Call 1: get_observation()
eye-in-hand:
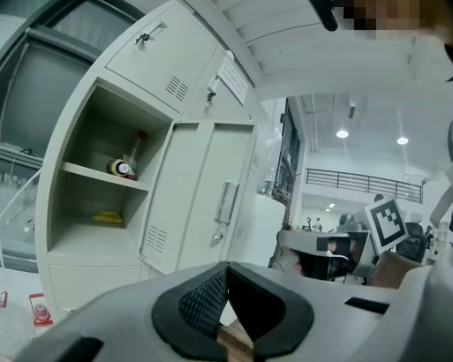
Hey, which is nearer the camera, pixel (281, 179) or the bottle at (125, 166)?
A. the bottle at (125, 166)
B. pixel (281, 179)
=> A. the bottle at (125, 166)
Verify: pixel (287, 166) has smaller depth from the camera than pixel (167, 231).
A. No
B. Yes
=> A. No
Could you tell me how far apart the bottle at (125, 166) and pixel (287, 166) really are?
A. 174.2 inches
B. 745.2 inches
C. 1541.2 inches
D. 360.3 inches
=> A. 174.2 inches
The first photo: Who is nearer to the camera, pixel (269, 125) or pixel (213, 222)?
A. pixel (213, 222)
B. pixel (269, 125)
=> A. pixel (213, 222)
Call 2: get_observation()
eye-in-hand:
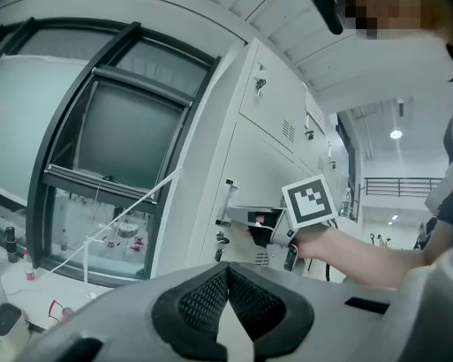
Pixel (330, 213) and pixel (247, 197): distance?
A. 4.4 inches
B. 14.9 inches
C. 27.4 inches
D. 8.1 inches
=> D. 8.1 inches
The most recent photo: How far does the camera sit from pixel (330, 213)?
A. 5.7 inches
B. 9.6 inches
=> A. 5.7 inches
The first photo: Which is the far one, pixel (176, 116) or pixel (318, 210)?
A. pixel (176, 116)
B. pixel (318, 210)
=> B. pixel (318, 210)
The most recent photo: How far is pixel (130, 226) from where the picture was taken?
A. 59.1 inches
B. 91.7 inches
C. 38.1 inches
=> C. 38.1 inches
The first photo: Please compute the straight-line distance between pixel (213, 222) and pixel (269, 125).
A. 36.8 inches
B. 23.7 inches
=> A. 36.8 inches
